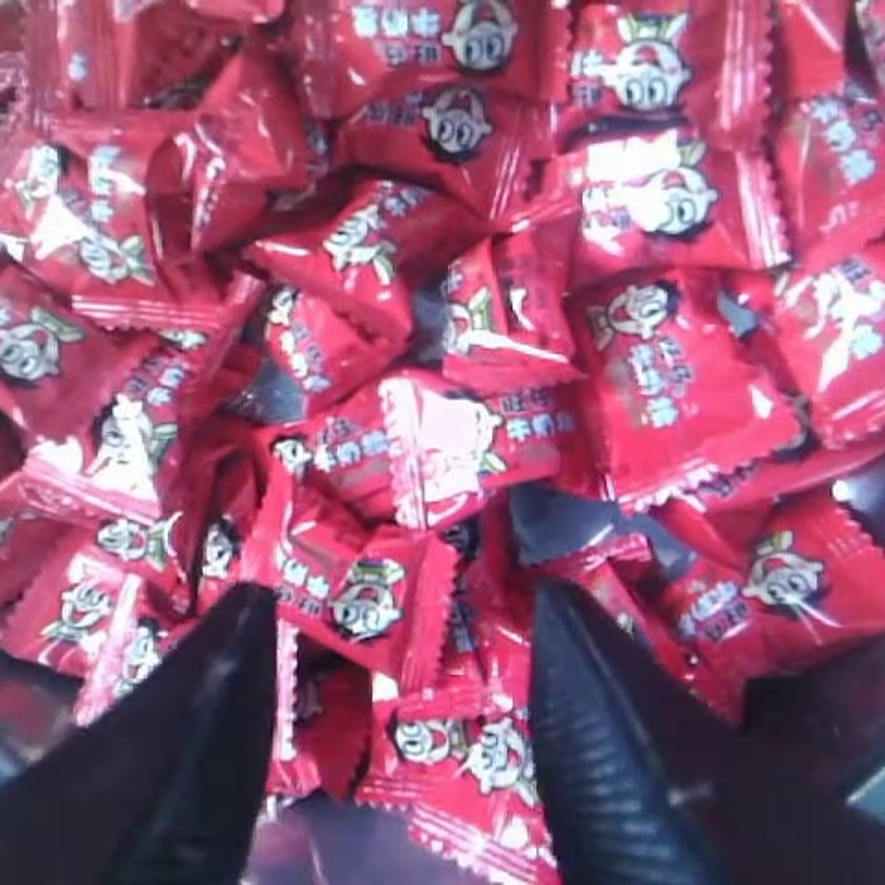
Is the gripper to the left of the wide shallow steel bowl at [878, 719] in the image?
Yes.
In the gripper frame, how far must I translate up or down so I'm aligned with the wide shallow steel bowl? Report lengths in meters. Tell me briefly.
The wide shallow steel bowl is 0.017 m down.
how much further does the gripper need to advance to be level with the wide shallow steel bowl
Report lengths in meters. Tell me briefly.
Roughly 0.006 m ahead of the tips.
